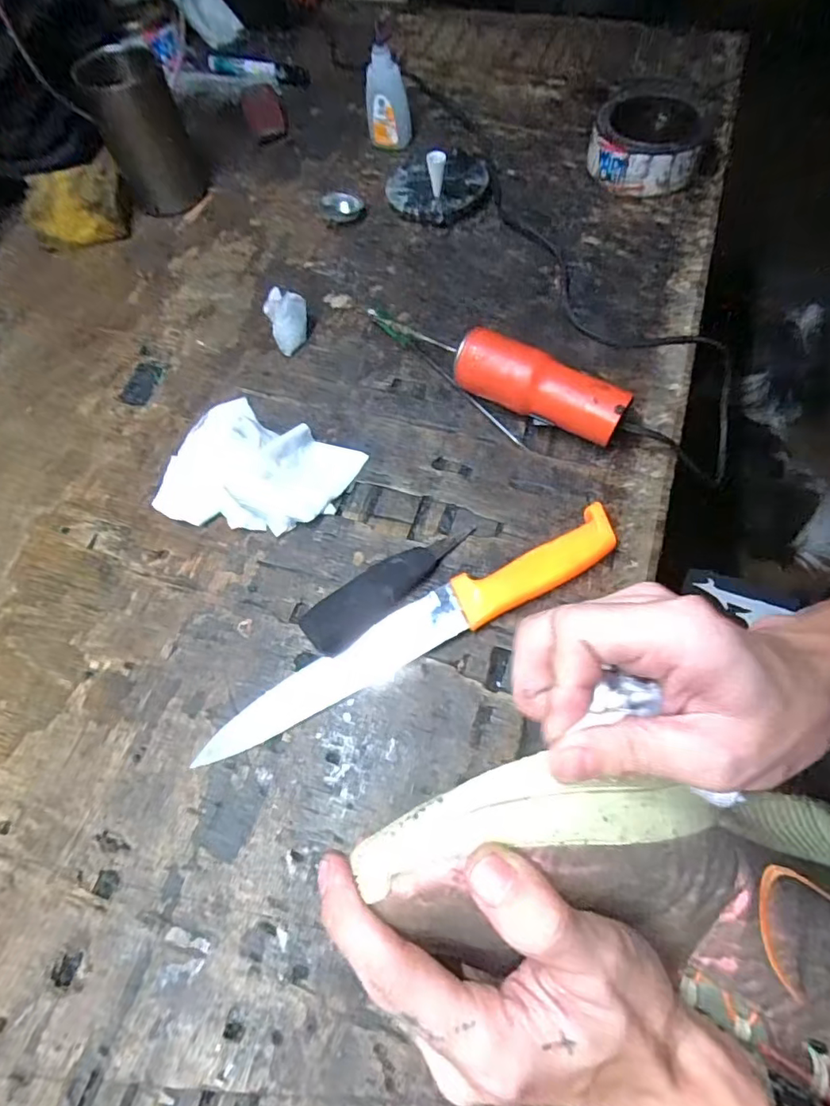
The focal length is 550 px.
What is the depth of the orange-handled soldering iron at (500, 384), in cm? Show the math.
Edges: (367, 311), (623, 417)
Actual size across the line of sight ≈ 21.0 cm
Size in the image = √((623 - 367)² + (417 - 311)²) = 277 px
Distance = focal length · actual size / size in the image = 550 · 21.0 / 277 = 41.7 cm
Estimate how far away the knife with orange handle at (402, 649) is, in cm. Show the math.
Edges: (200, 751), (612, 525)
Actual size across the line of sight ≈ 29.6 cm
Size in the image = √((612 - 200)² + (751 - 525)²) = 470 px
Distance = focal length · actual size / size in the image = 550 · 29.6 / 470 = 34.6 cm
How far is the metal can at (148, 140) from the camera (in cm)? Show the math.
Edges: (101, 48), (191, 210)
Actual size across the line of sight ≈ 17.7 cm
Size in the image = √((191 - 101)² + (210 - 48)²) = 185 px
Distance = focal length · actual size / size in the image = 550 · 17.7 / 185 = 52.6 cm
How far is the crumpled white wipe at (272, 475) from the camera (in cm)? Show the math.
Edges: (179, 446), (334, 513)
Actual size across the line of sight ≈ 12.3 cm
Size in the image = √((334 - 179)² + (513 - 446)²) = 169 px
Distance = focal length · actual size / size in the image = 550 · 12.3 / 169 = 40.0 cm
